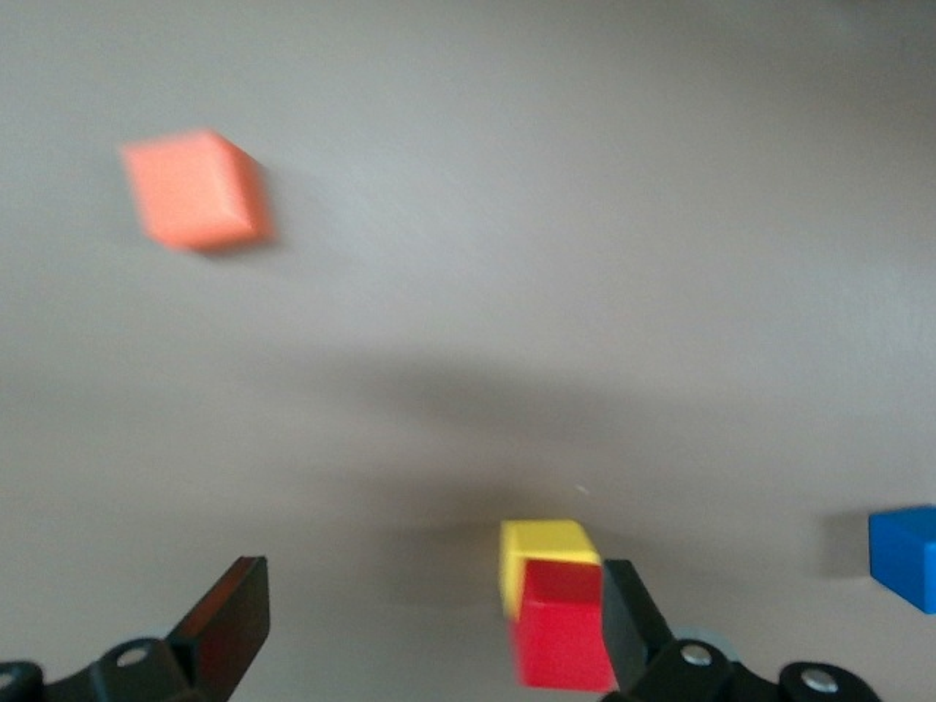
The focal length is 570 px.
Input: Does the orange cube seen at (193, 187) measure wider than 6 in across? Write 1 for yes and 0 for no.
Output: 0
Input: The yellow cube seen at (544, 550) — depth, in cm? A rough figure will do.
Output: 34 cm.
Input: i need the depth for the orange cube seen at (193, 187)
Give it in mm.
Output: Looks like 302 mm.
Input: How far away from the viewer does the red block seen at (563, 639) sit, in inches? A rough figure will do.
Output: The red block seen at (563, 639) sits about 11 in away.
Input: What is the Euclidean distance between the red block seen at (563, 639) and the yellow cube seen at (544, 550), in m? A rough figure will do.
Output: Around 0.07 m, point to point.
